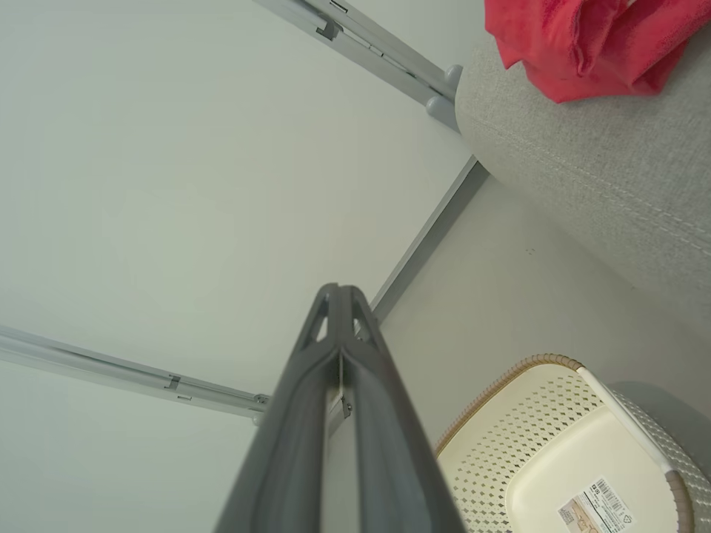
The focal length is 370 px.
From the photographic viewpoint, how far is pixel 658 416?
0.44m

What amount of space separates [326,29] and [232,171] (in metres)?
0.34

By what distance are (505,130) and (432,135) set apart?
0.49m

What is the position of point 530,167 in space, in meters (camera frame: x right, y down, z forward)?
(0.151, -0.086, 0.322)

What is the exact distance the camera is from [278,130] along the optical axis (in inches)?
29.59

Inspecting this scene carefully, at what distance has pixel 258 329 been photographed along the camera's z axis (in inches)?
39.70

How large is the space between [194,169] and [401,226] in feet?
1.65

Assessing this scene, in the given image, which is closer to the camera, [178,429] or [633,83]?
[633,83]

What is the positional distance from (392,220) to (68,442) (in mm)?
945

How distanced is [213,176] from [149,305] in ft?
1.32

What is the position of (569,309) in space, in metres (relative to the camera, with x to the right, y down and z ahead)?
(0.338, 0.069, 0.593)

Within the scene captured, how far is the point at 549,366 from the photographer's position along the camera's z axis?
0.43 m

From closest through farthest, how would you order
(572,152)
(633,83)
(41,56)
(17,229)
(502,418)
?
(633,83) < (572,152) < (502,418) < (41,56) < (17,229)

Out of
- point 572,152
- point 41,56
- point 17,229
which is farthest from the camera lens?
point 17,229

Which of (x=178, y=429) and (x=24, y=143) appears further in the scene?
(x=178, y=429)

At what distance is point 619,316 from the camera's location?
0.52m

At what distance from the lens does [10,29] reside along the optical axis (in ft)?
1.89

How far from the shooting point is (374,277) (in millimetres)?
980

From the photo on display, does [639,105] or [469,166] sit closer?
[639,105]

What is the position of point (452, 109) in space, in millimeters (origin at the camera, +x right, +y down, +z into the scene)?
(204, -333, 780)

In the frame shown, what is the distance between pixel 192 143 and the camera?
0.73 m

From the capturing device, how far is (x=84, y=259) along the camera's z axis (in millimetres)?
818

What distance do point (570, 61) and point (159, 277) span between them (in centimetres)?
92.6
